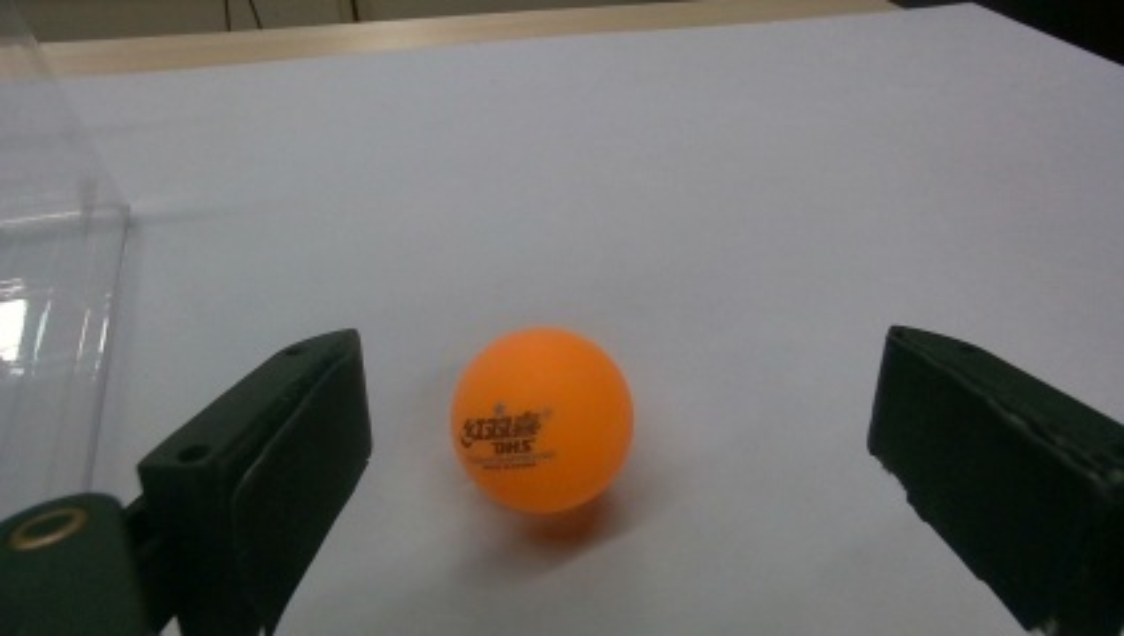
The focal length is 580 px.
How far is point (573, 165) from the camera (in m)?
0.240
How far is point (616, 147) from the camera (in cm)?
25.5
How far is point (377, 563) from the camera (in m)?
0.125
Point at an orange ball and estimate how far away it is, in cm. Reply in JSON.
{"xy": [539, 430], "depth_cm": 10.9}
